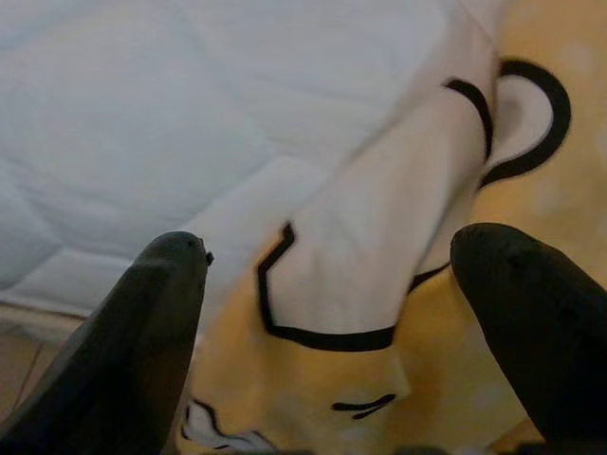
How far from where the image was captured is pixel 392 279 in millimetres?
118

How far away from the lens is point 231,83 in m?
0.178

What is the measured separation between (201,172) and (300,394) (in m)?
0.100

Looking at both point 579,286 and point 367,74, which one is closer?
point 579,286

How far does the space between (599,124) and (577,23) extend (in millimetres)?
35

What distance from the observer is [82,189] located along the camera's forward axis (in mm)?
173

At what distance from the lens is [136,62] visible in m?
0.180

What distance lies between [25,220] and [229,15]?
0.446 feet

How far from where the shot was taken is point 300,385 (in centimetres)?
13.2

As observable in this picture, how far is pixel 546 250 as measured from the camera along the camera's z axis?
0.078 meters

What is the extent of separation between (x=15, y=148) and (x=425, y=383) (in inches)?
7.67

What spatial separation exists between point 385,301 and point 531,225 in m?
0.046

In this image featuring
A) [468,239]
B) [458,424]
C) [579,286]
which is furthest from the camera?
[458,424]

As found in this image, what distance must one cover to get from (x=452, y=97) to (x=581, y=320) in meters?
0.094

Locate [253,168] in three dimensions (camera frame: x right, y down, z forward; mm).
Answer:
(-22, -25, 172)

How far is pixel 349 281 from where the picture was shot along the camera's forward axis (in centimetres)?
12.4

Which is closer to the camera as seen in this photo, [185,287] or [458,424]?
[185,287]

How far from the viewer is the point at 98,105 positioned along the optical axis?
0.175 m

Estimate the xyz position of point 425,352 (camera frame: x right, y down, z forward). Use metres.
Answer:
(0.036, 0.038, 0.114)

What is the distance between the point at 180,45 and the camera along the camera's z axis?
18.3 centimetres

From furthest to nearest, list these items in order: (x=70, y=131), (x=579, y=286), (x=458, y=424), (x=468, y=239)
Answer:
1. (x=70, y=131)
2. (x=458, y=424)
3. (x=468, y=239)
4. (x=579, y=286)

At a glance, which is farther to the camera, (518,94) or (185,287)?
(518,94)

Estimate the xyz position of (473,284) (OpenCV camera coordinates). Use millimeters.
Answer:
(42, 15, 94)
